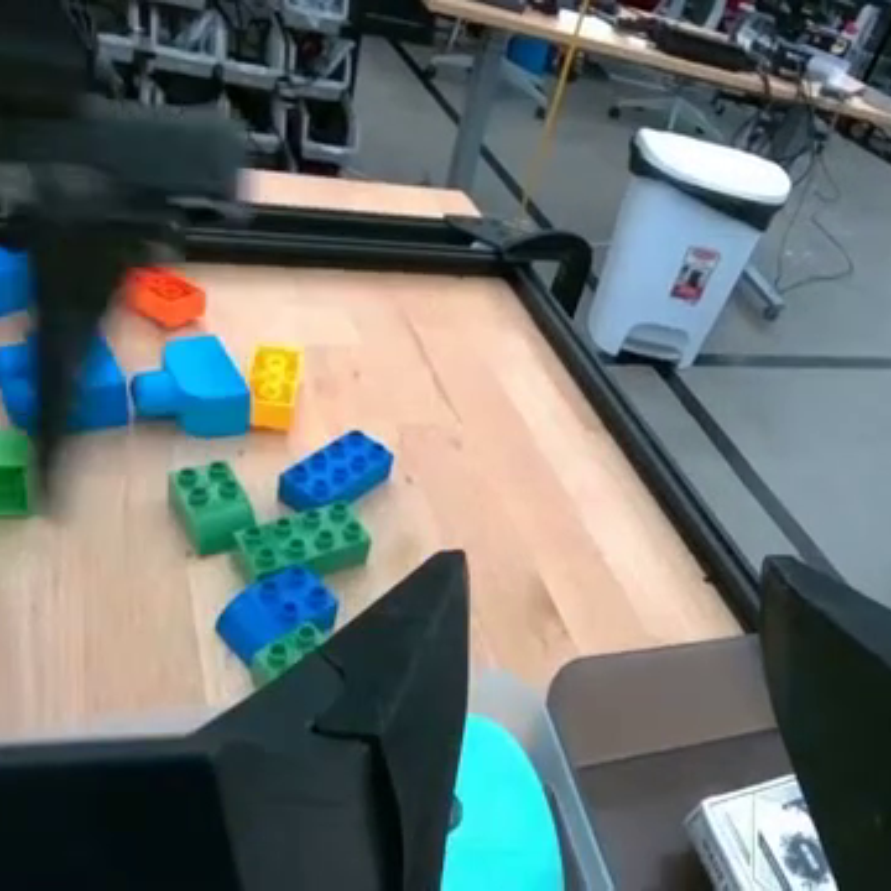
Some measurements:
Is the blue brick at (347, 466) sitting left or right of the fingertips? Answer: Left.
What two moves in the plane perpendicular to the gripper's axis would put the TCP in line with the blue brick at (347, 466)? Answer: Left: 12.7 centimeters; down: 11.7 centimeters.
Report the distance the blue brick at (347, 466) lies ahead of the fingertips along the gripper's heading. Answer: 33.8 centimeters.
